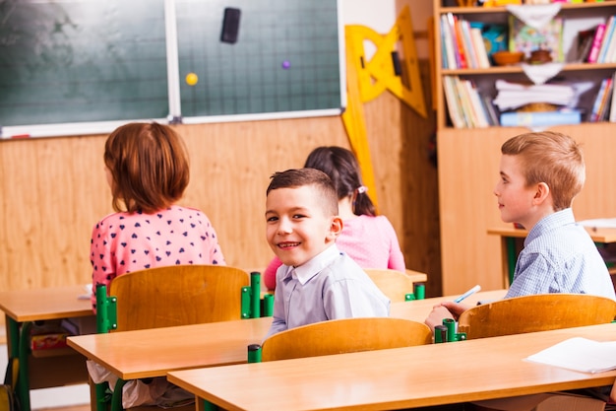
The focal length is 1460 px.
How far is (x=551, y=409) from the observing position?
2662mm

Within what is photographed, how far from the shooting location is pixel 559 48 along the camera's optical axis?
828cm

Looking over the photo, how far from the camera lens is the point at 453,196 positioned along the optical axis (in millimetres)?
8056

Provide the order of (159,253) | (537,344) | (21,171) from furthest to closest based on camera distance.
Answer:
1. (21,171)
2. (159,253)
3. (537,344)

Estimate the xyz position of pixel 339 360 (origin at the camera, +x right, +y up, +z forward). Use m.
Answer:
(0.06, -0.28, 2.67)

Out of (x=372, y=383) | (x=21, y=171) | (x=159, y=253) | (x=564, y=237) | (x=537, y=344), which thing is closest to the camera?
(x=372, y=383)

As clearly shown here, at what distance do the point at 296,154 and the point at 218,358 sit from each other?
16.2 feet

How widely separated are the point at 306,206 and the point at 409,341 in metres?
0.52

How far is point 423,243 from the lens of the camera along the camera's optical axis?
28.1 ft

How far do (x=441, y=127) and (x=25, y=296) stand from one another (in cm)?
358

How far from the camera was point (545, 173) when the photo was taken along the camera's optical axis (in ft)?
12.7

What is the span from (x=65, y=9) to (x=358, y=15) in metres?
1.76

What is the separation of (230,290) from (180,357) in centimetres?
112

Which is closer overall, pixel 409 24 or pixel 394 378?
pixel 394 378

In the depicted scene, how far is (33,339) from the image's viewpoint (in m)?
4.99

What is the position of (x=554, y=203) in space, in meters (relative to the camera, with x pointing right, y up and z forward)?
(0.65, 0.01, 3.83)

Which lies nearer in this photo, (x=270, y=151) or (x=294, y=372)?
(x=294, y=372)

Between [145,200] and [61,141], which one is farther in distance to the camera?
[61,141]

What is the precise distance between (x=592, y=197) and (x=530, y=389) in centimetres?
577

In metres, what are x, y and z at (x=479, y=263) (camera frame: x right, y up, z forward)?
(0.96, -0.32, 8.17)

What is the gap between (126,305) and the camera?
13.6ft

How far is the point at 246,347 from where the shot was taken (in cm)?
332

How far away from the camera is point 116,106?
7.46 m
